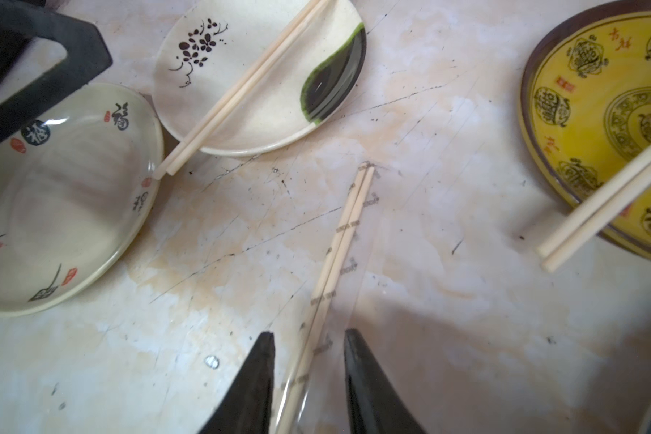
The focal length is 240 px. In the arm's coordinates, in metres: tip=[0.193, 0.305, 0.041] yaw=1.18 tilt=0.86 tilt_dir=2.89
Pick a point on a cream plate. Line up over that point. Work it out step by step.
Cream plate: at (56, 195)
Spot straight below the gripper: (316, 345)
Offset right in the picture ≈ -0.186 m
Offset up in the picture ≈ 0.086 m
Picture right, in the arm's axes = (cos(yaw), sin(yaw)) = (cos(1.18), sin(1.18)) = (0.381, 0.925)
Picture up, in the arm's axes = (-sin(yaw), cos(yaw)) = (-0.925, 0.381)
Move = offset right × picture right + offset up × picture up = -0.186 × (0.381, 0.925) + 0.086 × (-0.925, 0.381) = (-0.150, -0.139) m
Goal = tip + move = (0.193, 0.305) + (-0.150, -0.139) = (0.043, 0.166) m
Distance to move = √((-0.150)² + (-0.139)²) = 0.205 m
Lined up to begin with (within 0.02 m)? 0.205 ≥ 0.02, so no
